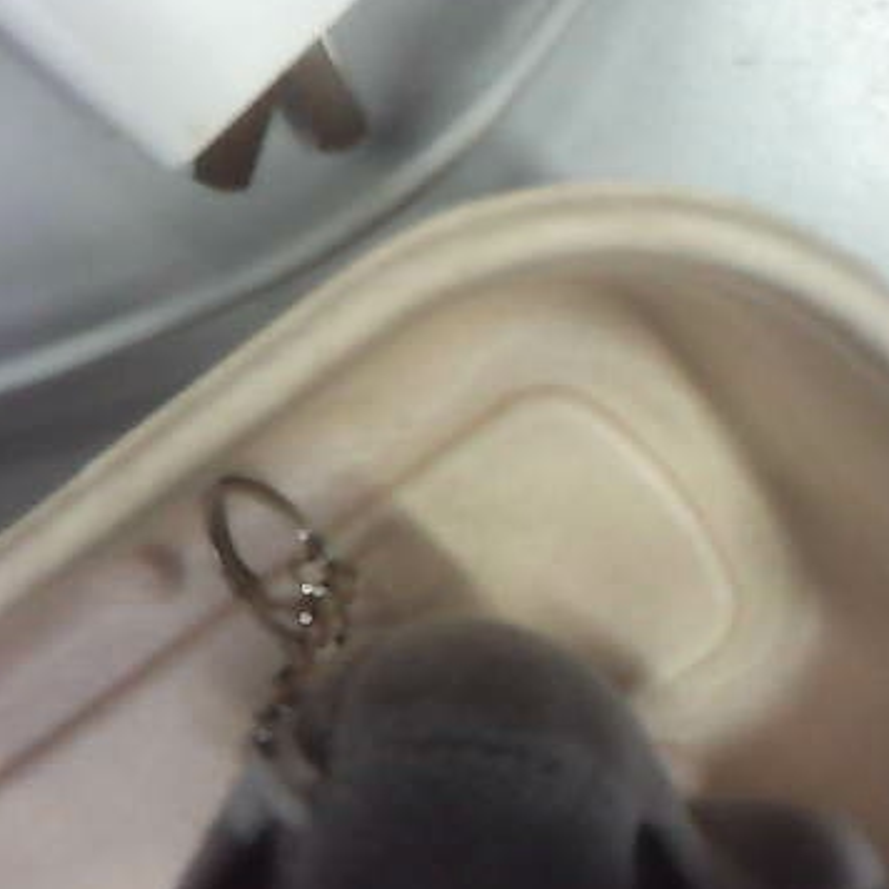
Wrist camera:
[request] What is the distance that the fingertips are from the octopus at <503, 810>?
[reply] The gap between the jaw tips and the octopus at <503, 810> is about 1.0 centimetres.
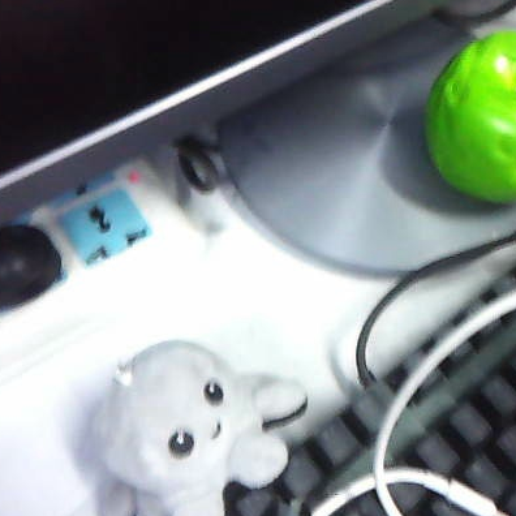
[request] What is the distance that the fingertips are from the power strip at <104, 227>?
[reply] The gap between the jaw tips and the power strip at <104, 227> is about 22.4 centimetres.
